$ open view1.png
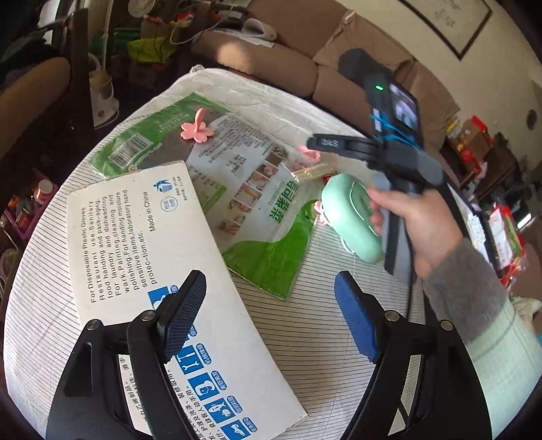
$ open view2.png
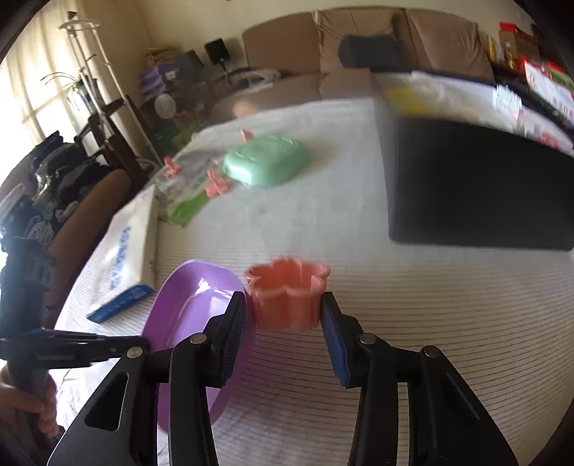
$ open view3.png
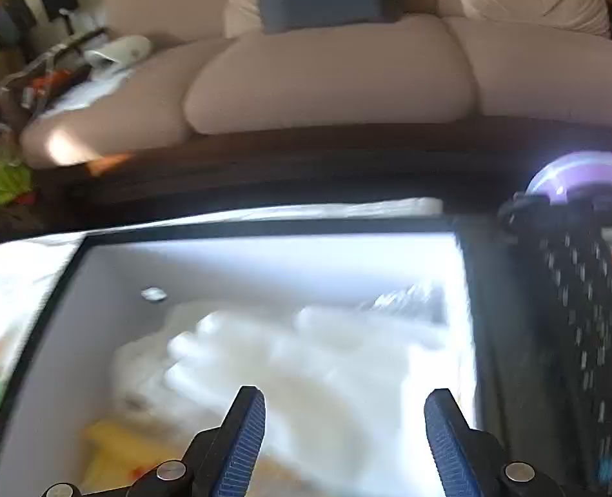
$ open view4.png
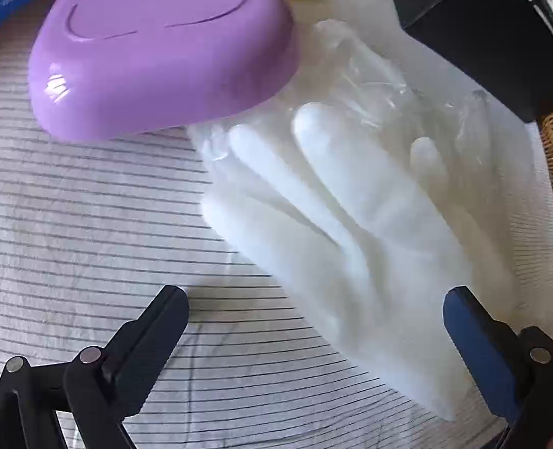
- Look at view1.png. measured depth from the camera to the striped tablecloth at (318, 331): 18.8 centimeters
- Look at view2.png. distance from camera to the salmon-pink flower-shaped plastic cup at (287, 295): 11.0 centimeters
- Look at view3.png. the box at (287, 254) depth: 26.1 centimeters
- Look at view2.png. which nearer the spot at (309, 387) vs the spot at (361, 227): The spot at (309, 387)
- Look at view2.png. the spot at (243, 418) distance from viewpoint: 11.6 centimeters
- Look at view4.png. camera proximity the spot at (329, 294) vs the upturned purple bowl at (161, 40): The upturned purple bowl at (161, 40)
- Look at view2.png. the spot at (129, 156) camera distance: 81.5 centimeters
